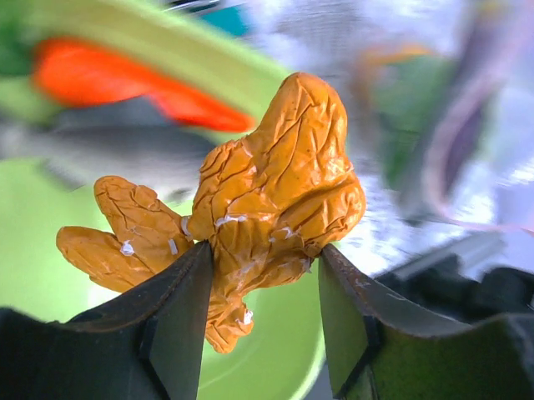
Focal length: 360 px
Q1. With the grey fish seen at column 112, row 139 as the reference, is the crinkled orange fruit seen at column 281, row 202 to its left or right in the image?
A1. right

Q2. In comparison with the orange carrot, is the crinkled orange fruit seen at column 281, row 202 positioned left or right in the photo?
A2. right

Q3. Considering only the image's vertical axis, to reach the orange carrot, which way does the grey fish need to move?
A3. up

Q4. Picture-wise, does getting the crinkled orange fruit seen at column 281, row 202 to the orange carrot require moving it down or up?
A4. up

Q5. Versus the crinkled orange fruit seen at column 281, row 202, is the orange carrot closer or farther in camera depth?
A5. farther

